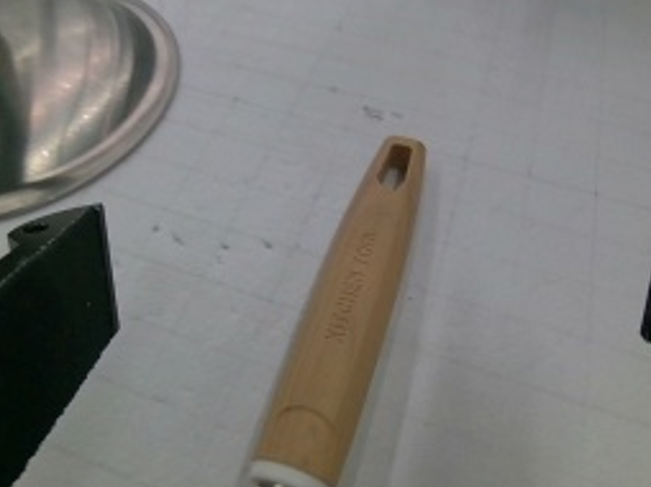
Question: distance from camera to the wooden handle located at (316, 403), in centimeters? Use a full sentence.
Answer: From where the picture was taken, the wooden handle located at (316, 403) is about 13.6 cm away.

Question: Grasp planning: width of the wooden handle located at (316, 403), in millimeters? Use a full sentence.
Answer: The width across the wooden handle located at (316, 403) works out to 22 mm.

